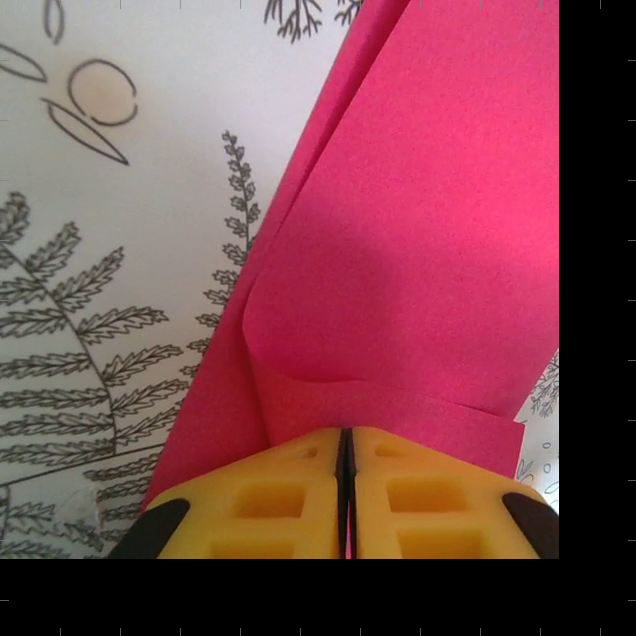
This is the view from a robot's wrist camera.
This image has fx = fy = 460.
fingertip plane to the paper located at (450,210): 2 cm
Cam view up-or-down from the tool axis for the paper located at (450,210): Up
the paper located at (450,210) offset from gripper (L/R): Right: 2 cm
